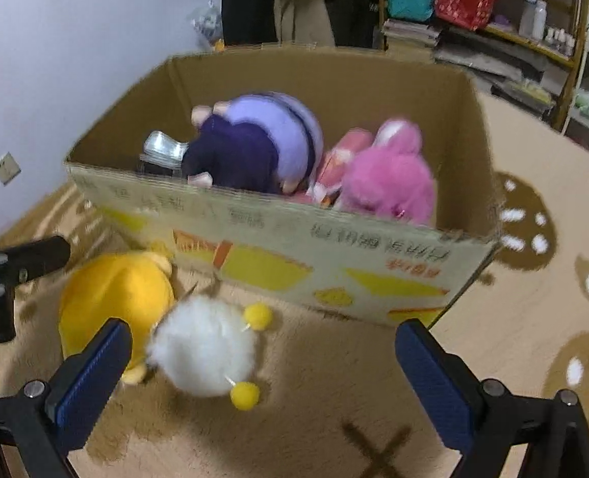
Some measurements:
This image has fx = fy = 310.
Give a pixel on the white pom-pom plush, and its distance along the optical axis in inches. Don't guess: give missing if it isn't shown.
(203, 348), 6 inches
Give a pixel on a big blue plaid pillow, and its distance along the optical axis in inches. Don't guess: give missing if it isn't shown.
missing
